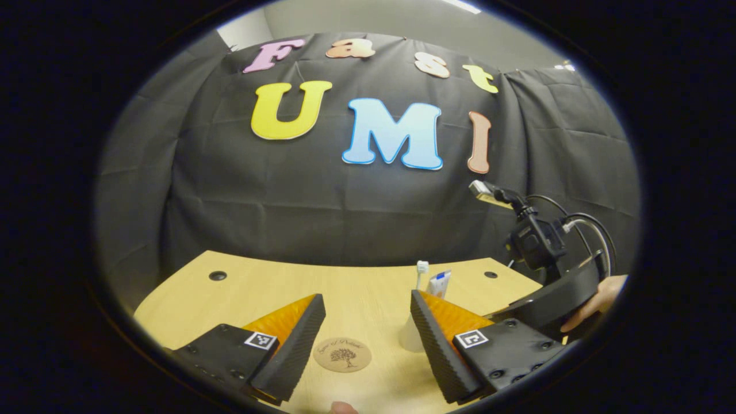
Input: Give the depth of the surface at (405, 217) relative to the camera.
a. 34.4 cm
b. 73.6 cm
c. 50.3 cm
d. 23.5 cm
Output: b. 73.6 cm
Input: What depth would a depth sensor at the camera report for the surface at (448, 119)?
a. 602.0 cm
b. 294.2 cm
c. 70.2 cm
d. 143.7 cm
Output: c. 70.2 cm
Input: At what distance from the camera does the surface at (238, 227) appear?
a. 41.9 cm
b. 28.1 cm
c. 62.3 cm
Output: c. 62.3 cm
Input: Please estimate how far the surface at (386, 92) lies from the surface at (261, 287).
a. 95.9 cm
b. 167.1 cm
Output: a. 95.9 cm
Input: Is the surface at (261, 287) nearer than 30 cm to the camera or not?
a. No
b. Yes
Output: a. No
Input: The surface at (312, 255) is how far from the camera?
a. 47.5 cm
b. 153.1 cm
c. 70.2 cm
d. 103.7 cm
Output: c. 70.2 cm
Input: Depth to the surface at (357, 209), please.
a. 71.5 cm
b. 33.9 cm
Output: a. 71.5 cm
